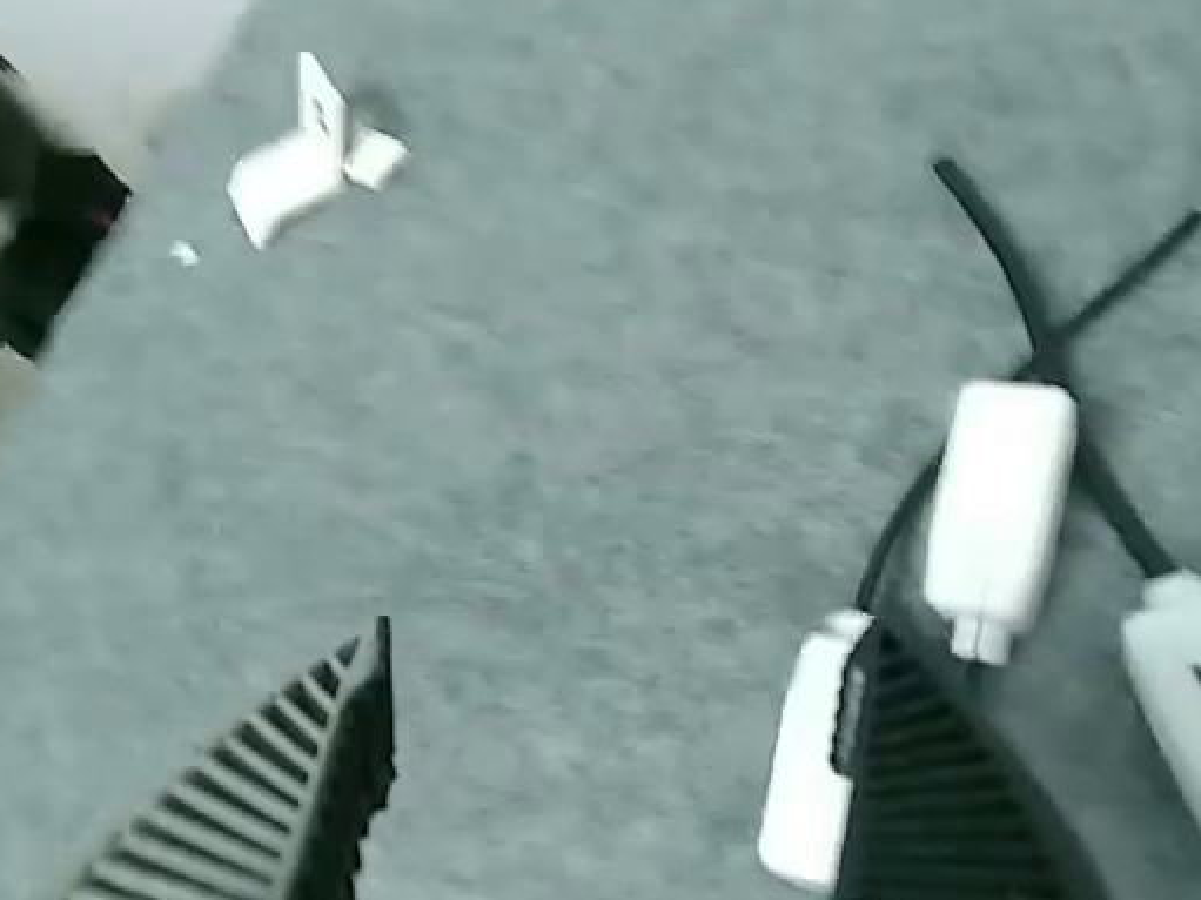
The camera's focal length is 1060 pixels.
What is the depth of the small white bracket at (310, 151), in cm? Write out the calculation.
Physical size ≈ 5.8 cm
Edge pixels: (240, 224), (352, 109)
Apparent size = √((352 - 240)² + (224 - 109)²) = 161 px
Distance = focal length × physical size / apparent size = 1060 × 5.8 / 161 = 38.2 cm
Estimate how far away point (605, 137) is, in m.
0.335
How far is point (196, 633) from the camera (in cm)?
32.7
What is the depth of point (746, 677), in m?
0.251
